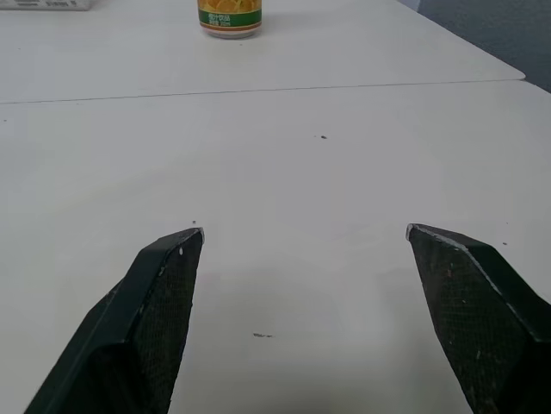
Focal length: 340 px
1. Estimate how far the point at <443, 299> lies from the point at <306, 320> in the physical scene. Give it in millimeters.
46 millimeters
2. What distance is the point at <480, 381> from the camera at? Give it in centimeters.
6.8 centimeters
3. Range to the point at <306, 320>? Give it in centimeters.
11.3 centimeters
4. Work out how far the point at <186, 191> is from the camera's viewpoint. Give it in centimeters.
16.1 centimeters
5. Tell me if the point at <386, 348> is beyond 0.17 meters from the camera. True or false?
False
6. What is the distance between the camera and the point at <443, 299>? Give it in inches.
3.2 inches
